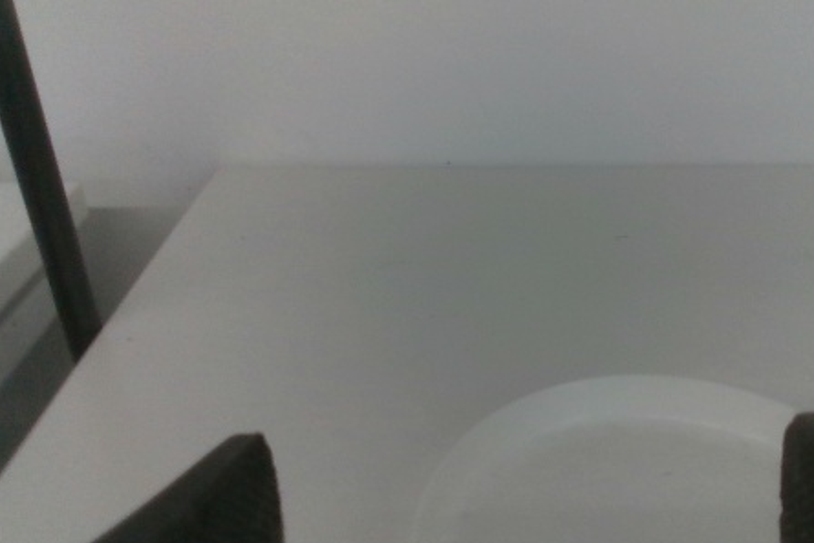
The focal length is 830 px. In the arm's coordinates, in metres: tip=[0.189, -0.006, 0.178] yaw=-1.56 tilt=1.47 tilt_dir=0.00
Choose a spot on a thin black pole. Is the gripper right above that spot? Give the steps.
Thin black pole: at (4, 79)
Going straight down, the gripper lands: below the image
Gap right in the image ≈ -0.228 m
Gap up in the image ≈ 0.283 m
Image right, in the arm's axes = (cos(yaw), sin(yaw)) = (cos(-1.56), sin(-1.56)) = (0.011, -1.000)
Image up, in the arm's axes = (-sin(yaw), cos(yaw)) = (1.000, 0.011)
Move = gap right · image right + gap up · image up = -0.228 · (0.011, -1.000) + 0.283 · (1.000, 0.011) = (0.280, 0.231) m
New position = tip + move = (0.189, -0.006) + (0.280, 0.231) = (0.469, 0.225) m
Length of the move = √(0.280² + 0.231²) = 0.363 m
Lined up (within 0.02 m)? 0.363 ≥ 0.02, so no
